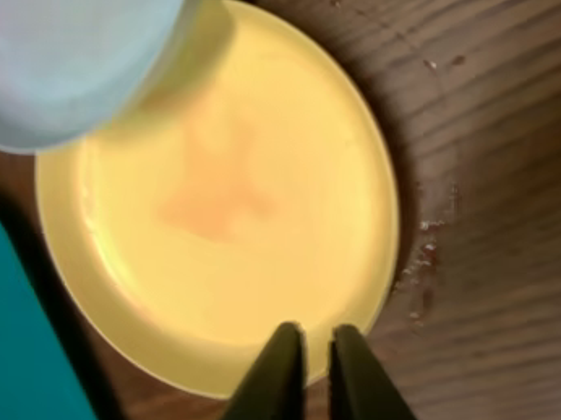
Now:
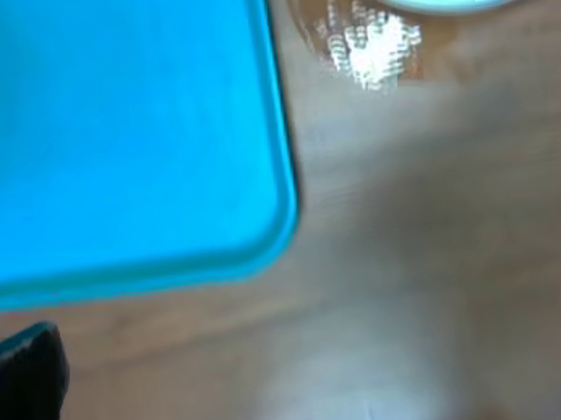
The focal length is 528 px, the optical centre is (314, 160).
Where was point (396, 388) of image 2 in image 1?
out of view
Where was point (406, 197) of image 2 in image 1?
out of view
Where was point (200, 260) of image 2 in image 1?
out of view
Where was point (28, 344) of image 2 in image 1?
on the gripper
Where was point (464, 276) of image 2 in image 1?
out of view
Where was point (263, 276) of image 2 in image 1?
out of view
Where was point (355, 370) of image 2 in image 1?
out of view
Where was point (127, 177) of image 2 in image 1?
out of view
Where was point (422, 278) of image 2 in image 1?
out of view
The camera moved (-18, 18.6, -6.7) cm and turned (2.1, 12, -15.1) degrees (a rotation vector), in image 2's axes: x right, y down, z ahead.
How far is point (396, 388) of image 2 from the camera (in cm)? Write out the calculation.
In image 1: out of view, so can't triangulate
Depth by eye ≈ 33.6 cm
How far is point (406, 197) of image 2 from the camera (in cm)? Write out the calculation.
In image 1: out of view, so can't triangulate
Depth by eye ≈ 32.7 cm
